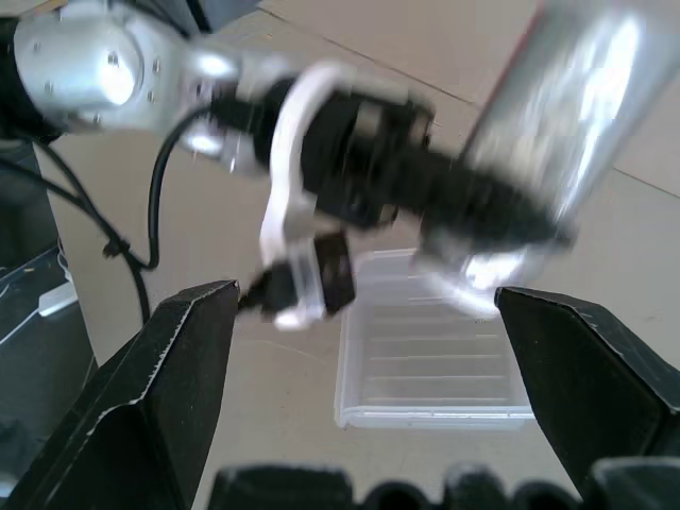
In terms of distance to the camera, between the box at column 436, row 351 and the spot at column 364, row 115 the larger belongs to the box at column 436, row 351.
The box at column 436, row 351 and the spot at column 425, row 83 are 313 mm apart.
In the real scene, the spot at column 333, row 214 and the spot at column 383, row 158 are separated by 33 mm, point to point.
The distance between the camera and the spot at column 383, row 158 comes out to 163 mm.
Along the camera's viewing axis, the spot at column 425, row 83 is 453 mm out.
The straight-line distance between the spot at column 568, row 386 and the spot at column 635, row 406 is 15 mm.
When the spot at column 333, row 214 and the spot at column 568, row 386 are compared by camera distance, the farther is the spot at column 333, row 214.
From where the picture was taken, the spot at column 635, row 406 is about 61 mm away.
